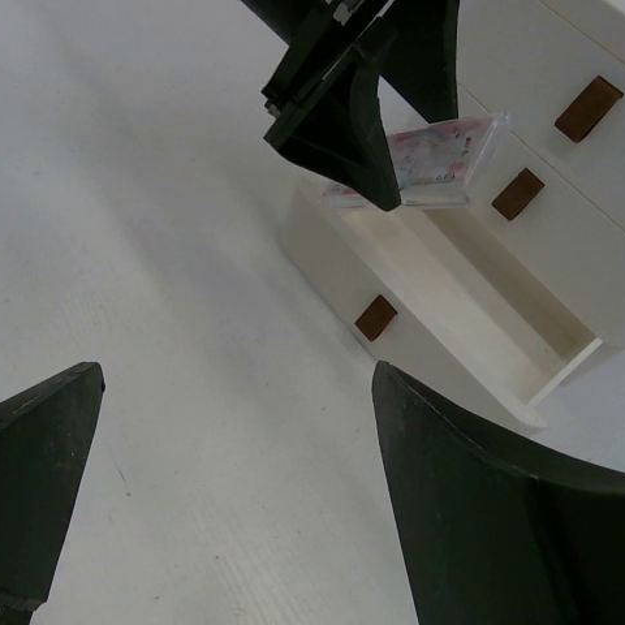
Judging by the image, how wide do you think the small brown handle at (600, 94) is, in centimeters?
2.1 cm
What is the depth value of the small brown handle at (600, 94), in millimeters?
317 mm
